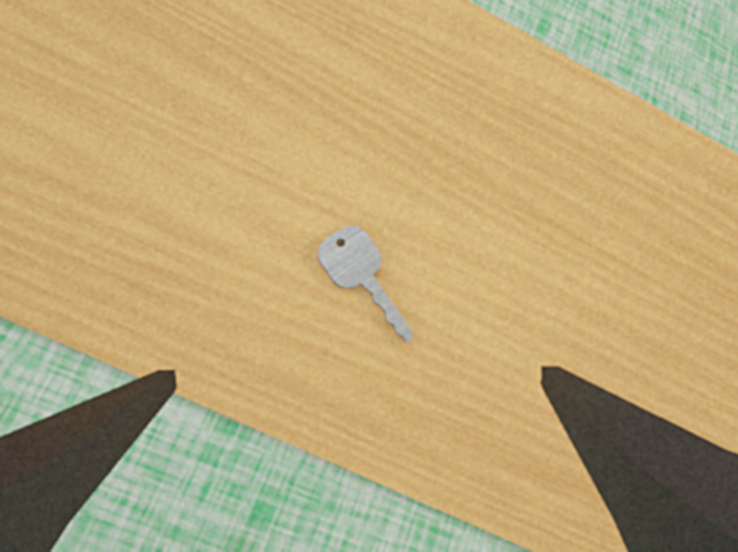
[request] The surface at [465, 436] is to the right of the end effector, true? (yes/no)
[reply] yes
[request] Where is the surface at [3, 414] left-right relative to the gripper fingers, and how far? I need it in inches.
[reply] left by 5.0 in
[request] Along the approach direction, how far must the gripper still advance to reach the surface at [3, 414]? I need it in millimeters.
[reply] 44 mm
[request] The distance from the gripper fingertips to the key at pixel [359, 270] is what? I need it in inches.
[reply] 3.5 in
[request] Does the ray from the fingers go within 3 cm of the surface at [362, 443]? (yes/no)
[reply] no
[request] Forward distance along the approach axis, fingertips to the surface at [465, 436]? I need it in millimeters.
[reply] 74 mm
